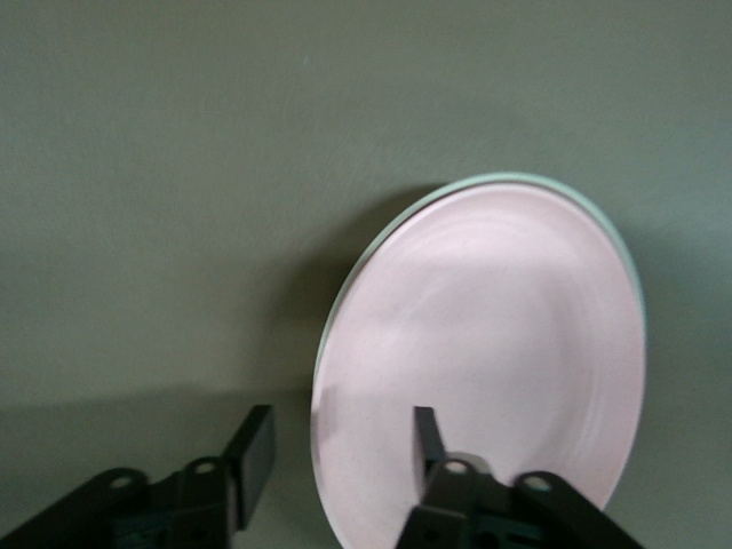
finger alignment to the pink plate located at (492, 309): Right 7.2 cm / up 4.2 cm
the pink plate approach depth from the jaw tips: 6.3 cm
